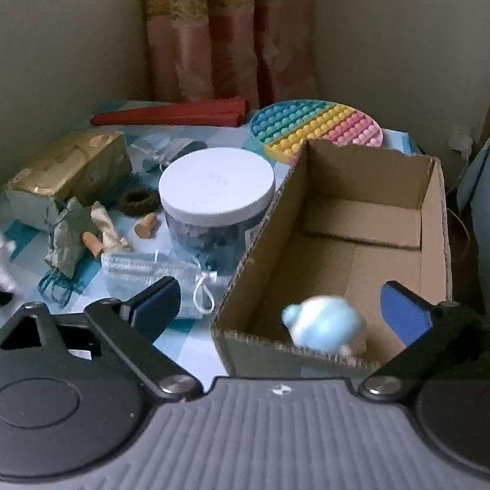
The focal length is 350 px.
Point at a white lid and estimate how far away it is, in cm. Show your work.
Location: (212, 187)
Endpoints: (159, 187), (274, 187)
Apparent span = 274 - 159 = 115 px
Actual span: about 9.6 cm
Depth = focal length * actual span / apparent span = 350 * 9.6 / 115 = 29.2 cm
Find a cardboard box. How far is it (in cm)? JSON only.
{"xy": [84, 166], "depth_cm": 32.3}
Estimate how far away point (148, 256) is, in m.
0.25
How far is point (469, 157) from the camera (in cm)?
113.2
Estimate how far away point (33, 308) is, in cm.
7.6
